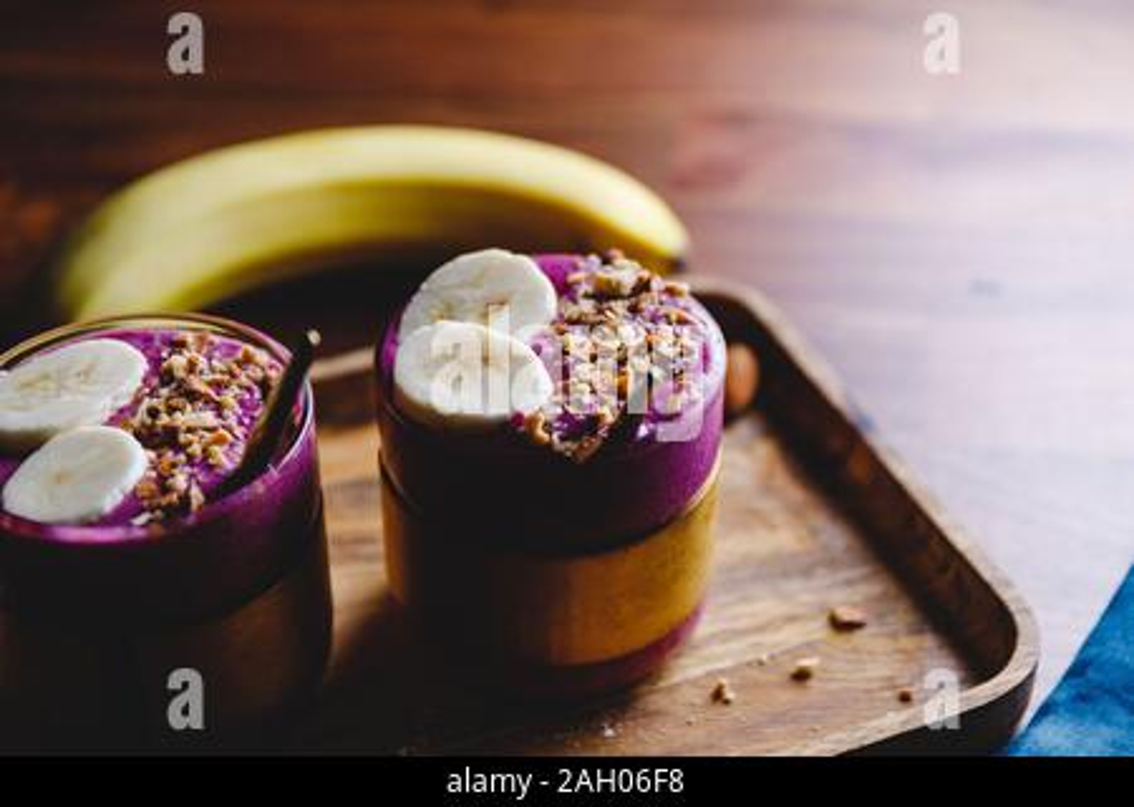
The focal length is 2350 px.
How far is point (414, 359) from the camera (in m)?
0.54
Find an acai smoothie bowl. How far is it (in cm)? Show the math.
Pixel: (550, 462)
Opposite edges: (540, 255), (560, 689)
Size in the image = √((560 - 540)² + (689 - 255)²) = 434 px
Real size ≈ 10.0 cm
Depth = focal length × real size / size in the image = 2350 × 10.0 / 434 = 54.1 cm
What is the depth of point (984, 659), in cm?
58.6
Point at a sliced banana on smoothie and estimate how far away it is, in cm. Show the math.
Pixel: (467, 377)
Opposite edges: (394, 371), (550, 382)
Size in the image = √((550 - 394)² + (382 - 371)²) = 156 px
Real size ≈ 3.5 cm
Depth = focal length × real size / size in the image = 2350 × 3.5 / 156 = 52.7 cm
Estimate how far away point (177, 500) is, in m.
0.51
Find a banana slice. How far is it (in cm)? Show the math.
Pixel: (485, 293)
Opposite edges: (406, 306), (553, 288)
Size in the image = √((553 - 406)² + (306 - 288)²) = 148 px
Real size ≈ 3.5 cm
Depth = focal length × real size / size in the image = 2350 × 3.5 / 148 = 55.6 cm
